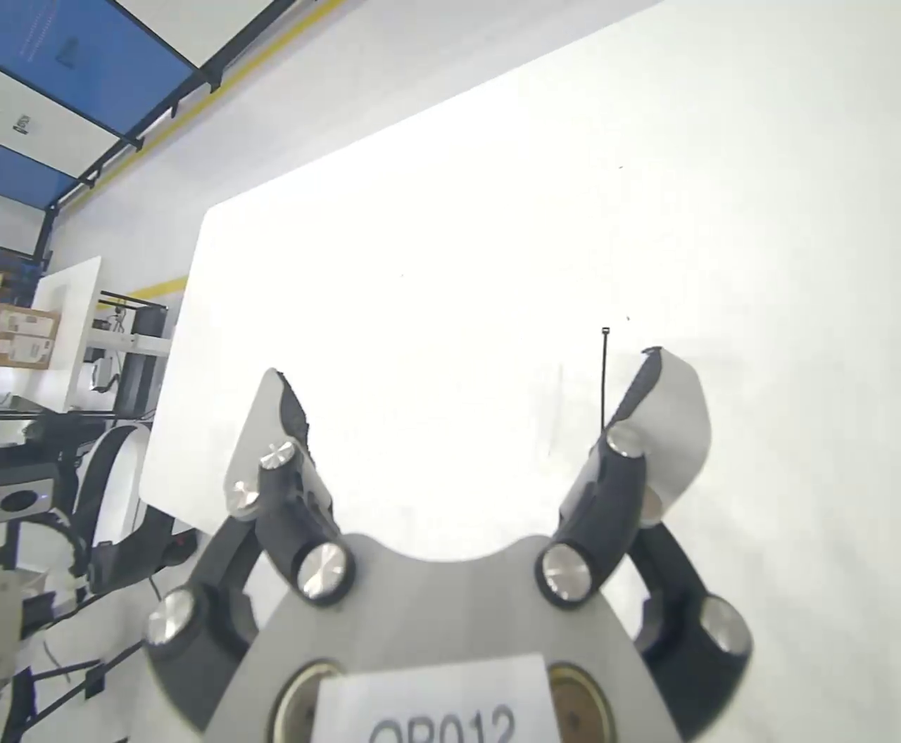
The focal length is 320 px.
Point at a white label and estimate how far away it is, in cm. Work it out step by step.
Pixel: (486, 700)
Edge pixels: (318, 698), (550, 698)
Span in pixels = 550 − 318 = 232 px
Physical span ≈ 3.5 cm
Depth = focal length × physical span / span in pixels = 320 × 3.5 / 232 = 4.8 cm
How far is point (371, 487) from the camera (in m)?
0.346
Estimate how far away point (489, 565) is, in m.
0.064
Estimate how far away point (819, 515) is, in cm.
18.8
